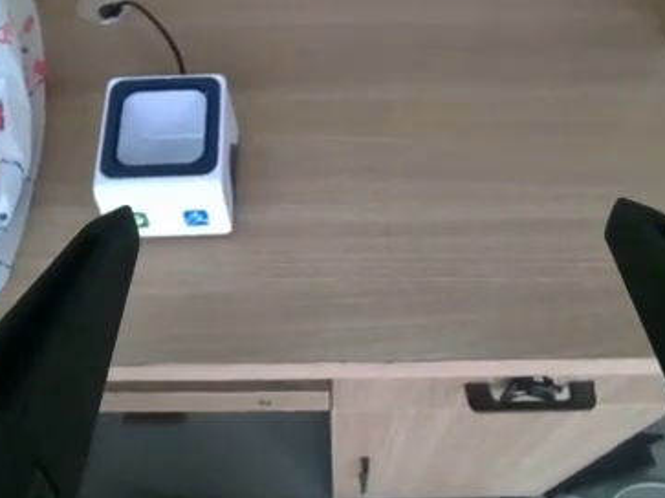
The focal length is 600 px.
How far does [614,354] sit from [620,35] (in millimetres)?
362

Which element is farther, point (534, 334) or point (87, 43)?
point (87, 43)

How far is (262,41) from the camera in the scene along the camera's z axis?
58.7 centimetres

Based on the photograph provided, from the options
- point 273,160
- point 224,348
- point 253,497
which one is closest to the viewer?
point 224,348

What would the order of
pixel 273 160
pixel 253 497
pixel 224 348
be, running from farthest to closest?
pixel 253 497 → pixel 273 160 → pixel 224 348

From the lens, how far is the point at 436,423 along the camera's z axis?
0.592 meters

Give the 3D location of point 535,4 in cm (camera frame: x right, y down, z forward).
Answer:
(21.9, -26.4, 64.7)

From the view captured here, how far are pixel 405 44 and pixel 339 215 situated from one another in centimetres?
22.3

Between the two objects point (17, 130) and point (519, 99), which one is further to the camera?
point (519, 99)

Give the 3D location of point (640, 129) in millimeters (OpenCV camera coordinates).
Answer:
(281, -110, 548)

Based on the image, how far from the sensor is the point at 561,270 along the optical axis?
46.2 cm

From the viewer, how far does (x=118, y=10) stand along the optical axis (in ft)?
2.022

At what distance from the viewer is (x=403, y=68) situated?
0.578 metres

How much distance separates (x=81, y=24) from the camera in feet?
1.978

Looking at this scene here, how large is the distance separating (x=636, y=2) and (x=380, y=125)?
34.5 centimetres

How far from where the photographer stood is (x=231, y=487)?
1.003 meters

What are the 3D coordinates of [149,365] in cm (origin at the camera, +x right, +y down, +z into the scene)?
(-12.5, 7.9, 40.5)

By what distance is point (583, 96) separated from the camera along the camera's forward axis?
0.569m

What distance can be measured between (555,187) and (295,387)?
27.5 centimetres

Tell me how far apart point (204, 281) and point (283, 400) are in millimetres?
144

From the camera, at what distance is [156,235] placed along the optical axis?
0.461 m

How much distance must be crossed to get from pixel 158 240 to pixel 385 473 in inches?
18.99

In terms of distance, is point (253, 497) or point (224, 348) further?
point (253, 497)
